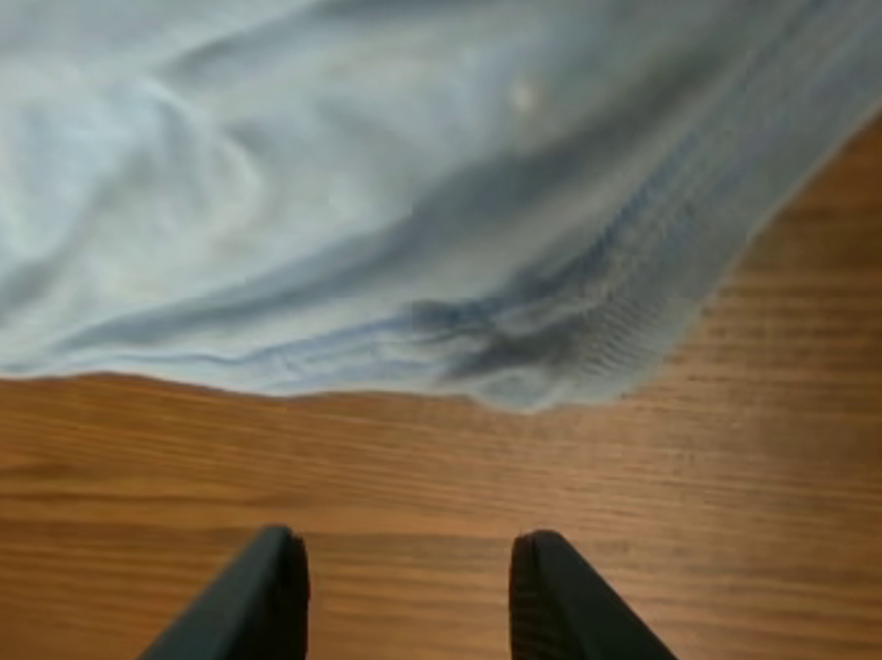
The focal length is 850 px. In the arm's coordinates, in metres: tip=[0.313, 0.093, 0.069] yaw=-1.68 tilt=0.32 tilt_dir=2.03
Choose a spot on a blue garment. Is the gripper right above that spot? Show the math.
Blue garment: at (270, 95)
Spot straight below the gripper: (519, 218)
Offset right in the image ~ -0.049 m
Offset up in the image ~ 0.019 m
Image right, in the arm's axes = (cos(yaw), sin(yaw)) = (cos(-1.68), sin(-1.68)) = (-0.109, -0.994)
Image up, in the arm's axes = (-sin(yaw), cos(yaw)) = (0.994, -0.109)
Move = offset right * image right + offset up * image up = -0.049 * (-0.109, -0.994) + 0.019 * (0.994, -0.109) = (0.024, 0.047) m
Target = tip + move = (0.313, 0.093) + (0.024, 0.047) = (0.337, 0.140) m
Distance to move = sqrt(0.024**2 + 0.047**2) = 0.053 m
Lined up (within 0.02 m)? 0.053 >= 0.02, so no
